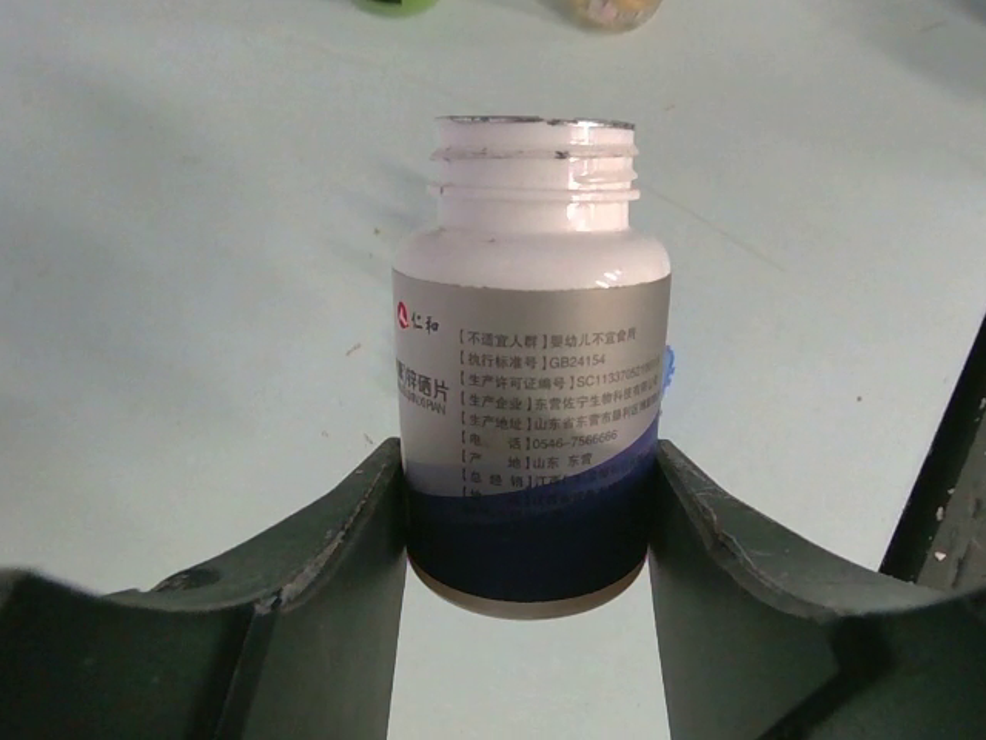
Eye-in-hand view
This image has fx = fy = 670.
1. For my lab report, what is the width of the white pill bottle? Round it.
About 5 centimetres
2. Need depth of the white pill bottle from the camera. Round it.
About 10 centimetres
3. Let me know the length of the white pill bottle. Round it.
About 8 centimetres
